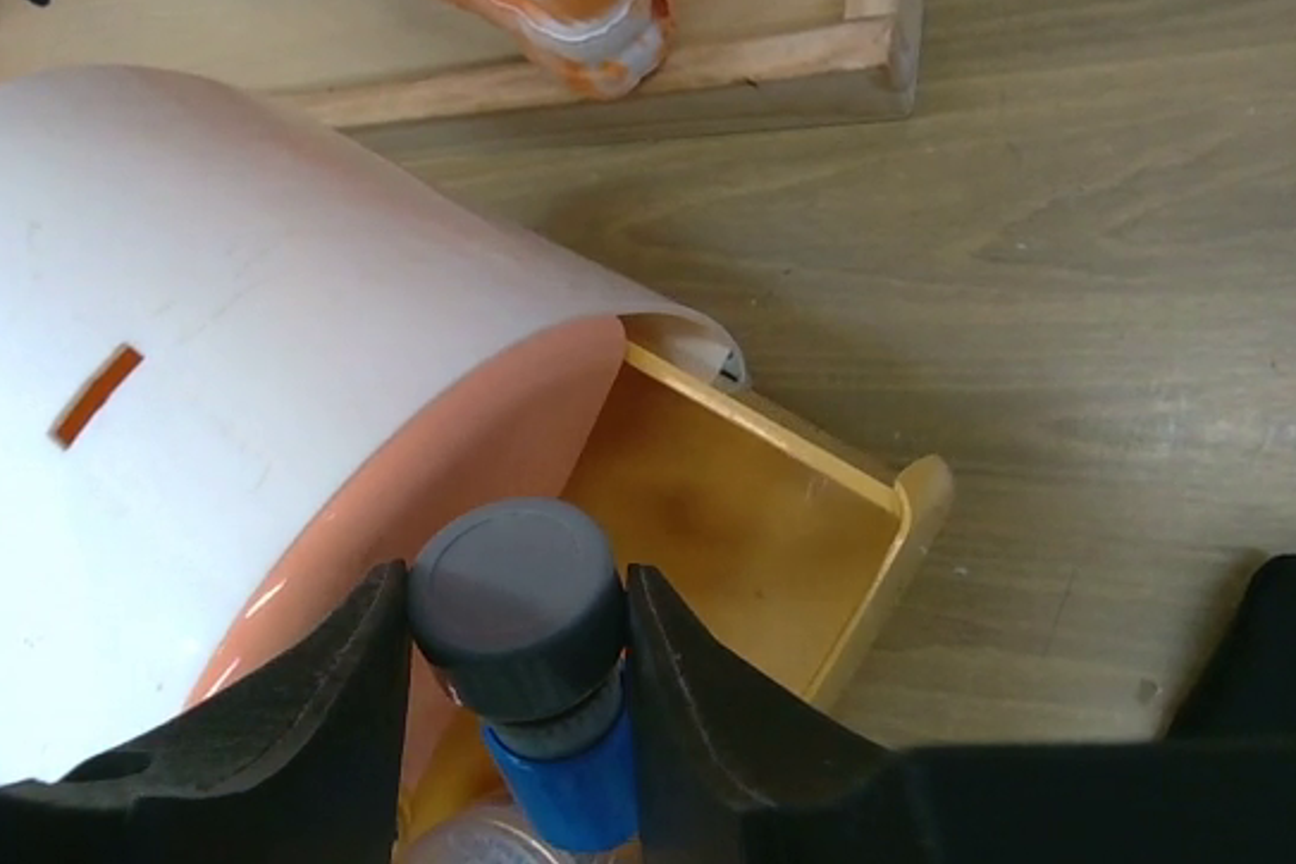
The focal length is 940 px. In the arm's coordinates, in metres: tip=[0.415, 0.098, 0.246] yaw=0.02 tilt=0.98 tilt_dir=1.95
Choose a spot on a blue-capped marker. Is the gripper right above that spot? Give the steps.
Blue-capped marker: at (516, 600)
Where the gripper would land: (519, 587)
Gap right in the image: about 0.009 m
Gap up in the image: about 0.000 m
Image right, in the arm's axes = (cos(yaw), sin(yaw)) = (cos(0.02), sin(0.02)) = (1.000, 0.020)
Image up, in the arm's axes = (-sin(yaw), cos(yaw)) = (-0.020, 1.000)
Move = gap right * image right + gap up * image up = 0.009 * (1.000, 0.020) + 0.000 * (-0.020, 1.000) = (0.009, 0.000) m
Goal = tip + move = (0.415, 0.098) + (0.009, 0.000) = (0.424, 0.098) m
Length of the move = sqrt(0.009^2 + 0.000^2) = 0.009 m
Lined up (within 0.02 m)? 0.009 < 0.02, so yes
